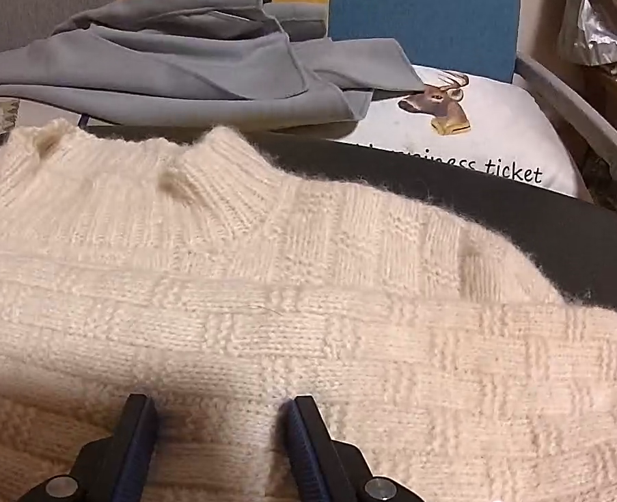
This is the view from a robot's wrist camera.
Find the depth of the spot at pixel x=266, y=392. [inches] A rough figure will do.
About 4 in.
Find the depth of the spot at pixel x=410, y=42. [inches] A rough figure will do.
About 27 in.
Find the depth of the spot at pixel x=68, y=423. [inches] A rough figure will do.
About 4 in.
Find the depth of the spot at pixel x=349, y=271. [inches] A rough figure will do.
About 6 in.
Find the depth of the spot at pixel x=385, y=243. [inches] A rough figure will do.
About 7 in.
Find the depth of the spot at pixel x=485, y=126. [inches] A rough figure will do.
About 22 in.
